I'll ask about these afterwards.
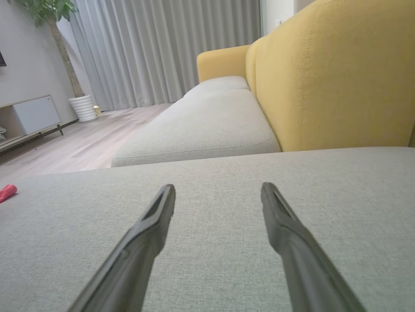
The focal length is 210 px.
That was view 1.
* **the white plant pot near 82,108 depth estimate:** 335 centimeters
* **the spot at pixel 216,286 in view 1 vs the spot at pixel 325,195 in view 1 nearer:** the spot at pixel 216,286 in view 1
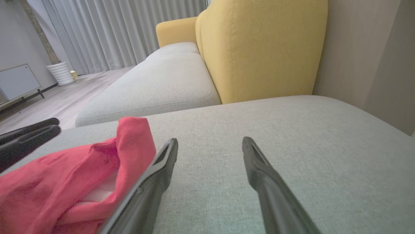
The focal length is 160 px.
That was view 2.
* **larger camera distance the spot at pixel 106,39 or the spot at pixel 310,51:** the spot at pixel 106,39
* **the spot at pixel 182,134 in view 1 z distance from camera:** 72 centimeters
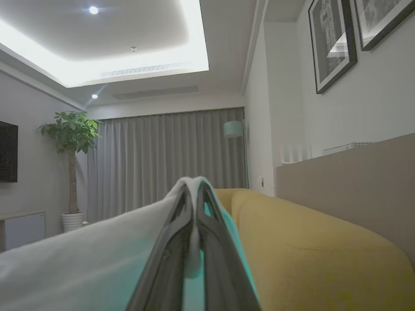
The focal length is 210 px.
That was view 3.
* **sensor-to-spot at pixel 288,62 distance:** 195 centimeters
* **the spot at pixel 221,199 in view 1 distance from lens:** 30 centimeters
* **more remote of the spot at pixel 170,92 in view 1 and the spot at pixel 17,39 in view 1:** the spot at pixel 170,92 in view 1
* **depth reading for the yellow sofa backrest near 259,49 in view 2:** 45 centimeters
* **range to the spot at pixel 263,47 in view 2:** 44 centimeters
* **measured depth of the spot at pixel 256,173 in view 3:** 269 centimeters
